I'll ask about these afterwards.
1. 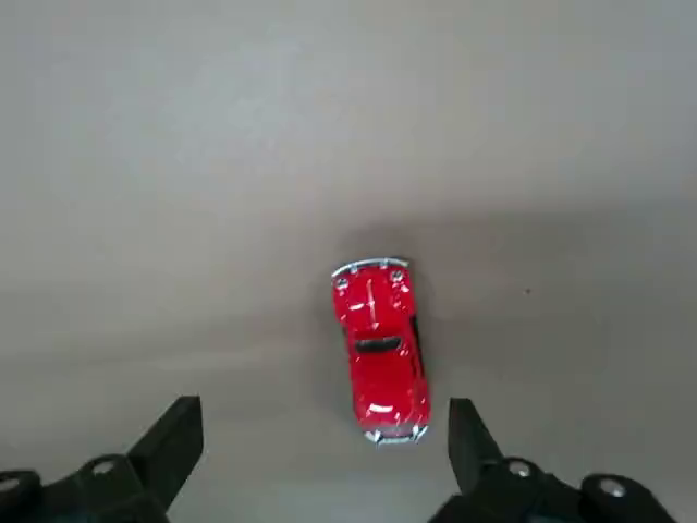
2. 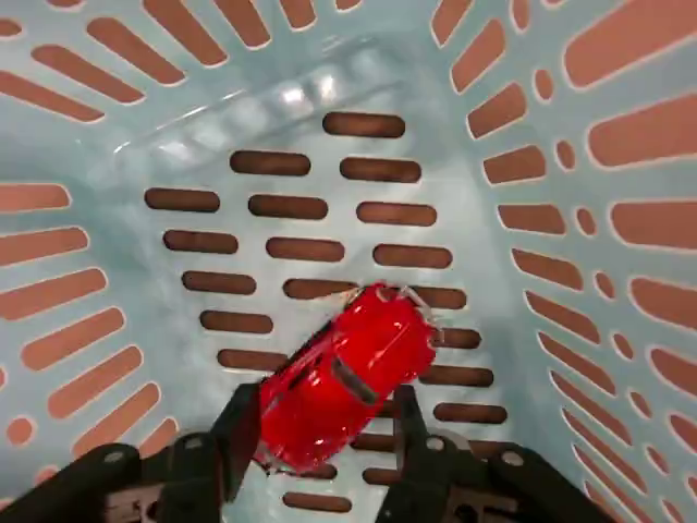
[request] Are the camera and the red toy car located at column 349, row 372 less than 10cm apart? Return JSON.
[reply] {"result": false}
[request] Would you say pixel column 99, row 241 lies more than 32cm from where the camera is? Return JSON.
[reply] {"result": false}
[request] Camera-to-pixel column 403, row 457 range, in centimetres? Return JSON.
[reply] {"result_cm": 11.2}
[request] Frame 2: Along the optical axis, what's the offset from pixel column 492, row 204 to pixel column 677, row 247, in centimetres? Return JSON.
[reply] {"result_cm": -9.5}
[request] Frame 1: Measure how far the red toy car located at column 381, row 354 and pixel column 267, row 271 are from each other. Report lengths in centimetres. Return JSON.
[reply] {"result_cm": 8.7}
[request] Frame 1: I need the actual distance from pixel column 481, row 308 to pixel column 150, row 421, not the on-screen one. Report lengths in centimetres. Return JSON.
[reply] {"result_cm": 23.9}
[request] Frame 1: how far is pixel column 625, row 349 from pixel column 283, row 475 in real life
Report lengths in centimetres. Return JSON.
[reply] {"result_cm": 23.8}
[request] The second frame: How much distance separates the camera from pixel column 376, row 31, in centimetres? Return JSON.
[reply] {"result_cm": 17.9}
